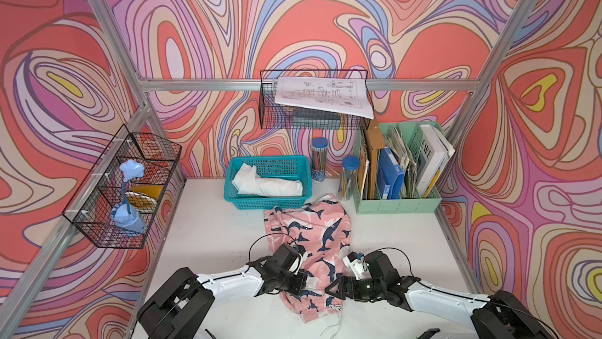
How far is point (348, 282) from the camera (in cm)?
77.1
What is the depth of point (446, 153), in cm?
93.7
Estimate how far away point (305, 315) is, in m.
0.823
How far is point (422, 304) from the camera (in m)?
0.592
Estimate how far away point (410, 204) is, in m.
1.052
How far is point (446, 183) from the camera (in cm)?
114.8
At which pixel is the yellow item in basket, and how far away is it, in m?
(145, 198), 0.719 m
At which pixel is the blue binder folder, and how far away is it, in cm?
(391, 173), 97.0 cm
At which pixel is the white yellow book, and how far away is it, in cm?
(436, 150), 94.4 cm
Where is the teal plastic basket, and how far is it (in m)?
(252, 182), 1.121 m
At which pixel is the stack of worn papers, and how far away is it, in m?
(410, 187), 1.019 m
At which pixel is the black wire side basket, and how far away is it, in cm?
(126, 195), 71.5 cm
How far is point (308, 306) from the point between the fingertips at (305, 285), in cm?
8.0
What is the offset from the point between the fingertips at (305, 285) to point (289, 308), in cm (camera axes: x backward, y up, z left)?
4.0, -6.2, 5.1
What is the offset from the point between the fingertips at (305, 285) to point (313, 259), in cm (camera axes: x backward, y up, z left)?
-7.2, 7.3, -3.3
